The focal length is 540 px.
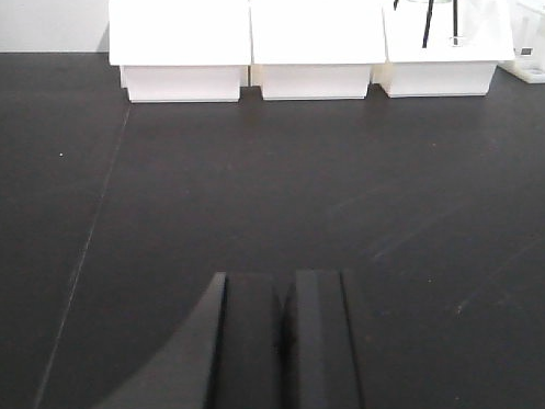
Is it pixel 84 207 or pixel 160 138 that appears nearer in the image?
pixel 84 207

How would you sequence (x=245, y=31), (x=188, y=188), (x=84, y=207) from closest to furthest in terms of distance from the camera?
(x=84, y=207) → (x=188, y=188) → (x=245, y=31)

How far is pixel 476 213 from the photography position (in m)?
0.444

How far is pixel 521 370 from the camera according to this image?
0.309 metres

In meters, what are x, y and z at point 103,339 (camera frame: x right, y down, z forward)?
(-0.096, 0.077, 0.322)

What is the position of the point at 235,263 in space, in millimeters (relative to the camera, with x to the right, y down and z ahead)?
(-25, 41, 381)

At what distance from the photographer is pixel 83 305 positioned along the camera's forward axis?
344mm

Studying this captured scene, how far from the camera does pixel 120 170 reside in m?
0.488

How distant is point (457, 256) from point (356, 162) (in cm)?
15.0

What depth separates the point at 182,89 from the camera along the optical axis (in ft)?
2.029

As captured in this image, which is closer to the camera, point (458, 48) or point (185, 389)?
point (185, 389)

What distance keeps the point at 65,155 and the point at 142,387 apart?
0.469 m

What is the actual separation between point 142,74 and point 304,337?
1.828 ft

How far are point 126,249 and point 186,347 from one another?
316mm

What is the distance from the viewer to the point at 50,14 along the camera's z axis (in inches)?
29.50

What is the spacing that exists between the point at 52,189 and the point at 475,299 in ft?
1.104

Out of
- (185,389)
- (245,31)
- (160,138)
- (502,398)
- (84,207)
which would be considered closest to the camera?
(185,389)

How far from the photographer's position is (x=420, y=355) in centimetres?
31.5

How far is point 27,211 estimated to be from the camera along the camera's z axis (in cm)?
43.1

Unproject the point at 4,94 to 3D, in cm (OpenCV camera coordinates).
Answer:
(-30.4, -12.5, 63.0)

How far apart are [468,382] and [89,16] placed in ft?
2.232

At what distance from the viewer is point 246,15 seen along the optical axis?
1.965 ft

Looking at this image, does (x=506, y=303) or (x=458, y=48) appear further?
(x=458, y=48)
